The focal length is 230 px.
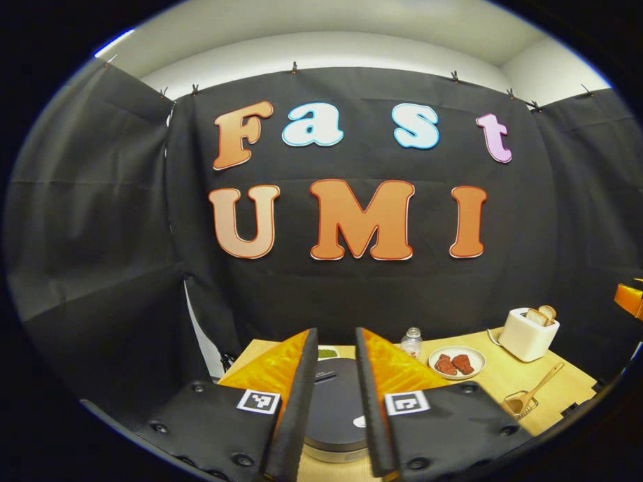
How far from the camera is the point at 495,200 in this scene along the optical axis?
2.205ft

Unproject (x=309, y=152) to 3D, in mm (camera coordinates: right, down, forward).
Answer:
(-46, -362, 752)

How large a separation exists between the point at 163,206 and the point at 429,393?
1.084m

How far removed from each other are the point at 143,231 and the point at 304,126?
2.572ft

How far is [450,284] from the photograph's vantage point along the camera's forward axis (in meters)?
0.728

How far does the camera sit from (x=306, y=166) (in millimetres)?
758

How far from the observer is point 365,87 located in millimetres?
693

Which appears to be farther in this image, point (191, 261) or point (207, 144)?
point (191, 261)

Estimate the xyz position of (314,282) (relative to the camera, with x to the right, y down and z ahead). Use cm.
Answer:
(-2.7, 17.6, 81.0)

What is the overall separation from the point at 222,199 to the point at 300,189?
0.330 metres

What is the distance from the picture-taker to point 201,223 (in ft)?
2.918

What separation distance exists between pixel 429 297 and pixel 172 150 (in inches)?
52.38

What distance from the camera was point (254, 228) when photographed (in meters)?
0.819

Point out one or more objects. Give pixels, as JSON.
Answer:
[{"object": "dark rice cooker", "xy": [334, 405]}]

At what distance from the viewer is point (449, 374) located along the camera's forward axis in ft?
1.553

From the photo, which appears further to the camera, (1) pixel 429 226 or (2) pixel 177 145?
(2) pixel 177 145

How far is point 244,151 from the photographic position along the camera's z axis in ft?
2.577

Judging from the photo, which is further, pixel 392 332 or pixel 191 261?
pixel 191 261
